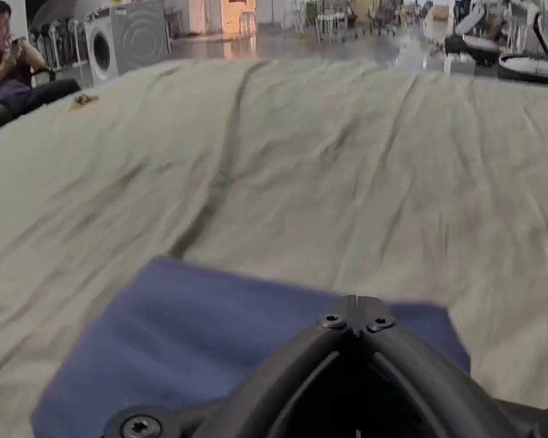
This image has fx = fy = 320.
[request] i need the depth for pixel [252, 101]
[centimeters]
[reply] Around 62.9 cm.
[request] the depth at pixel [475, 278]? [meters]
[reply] 0.220 m.
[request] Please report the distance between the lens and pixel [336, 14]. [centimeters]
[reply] It's roughly 504.0 cm from the lens.
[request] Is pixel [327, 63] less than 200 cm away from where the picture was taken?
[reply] Yes.
